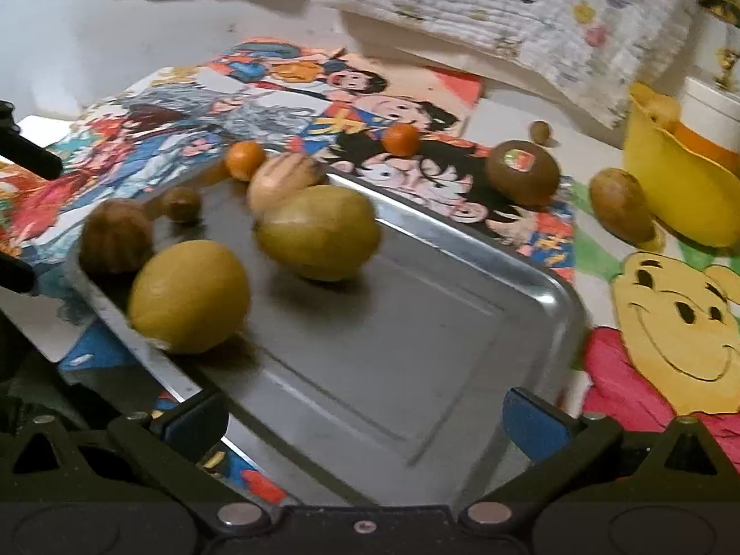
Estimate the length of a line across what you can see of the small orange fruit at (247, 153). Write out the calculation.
Actual span ≈ 3.3 cm
Endpoints: (231, 175), (256, 141)
Apparent span = √((256 - 231)² + (175 - 141)²) = 42 px
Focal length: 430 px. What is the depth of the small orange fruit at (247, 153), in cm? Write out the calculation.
Depth = focal length × actual span / apparent span = 430 × 3.3 / 42 = 33.8 cm
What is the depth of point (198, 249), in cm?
19.2
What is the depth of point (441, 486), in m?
0.177
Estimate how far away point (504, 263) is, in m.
0.272
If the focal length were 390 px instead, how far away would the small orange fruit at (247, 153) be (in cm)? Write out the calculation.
Depth = focal length × actual span / apparent span = 390 × 3.3 / 42 = 30.6 cm
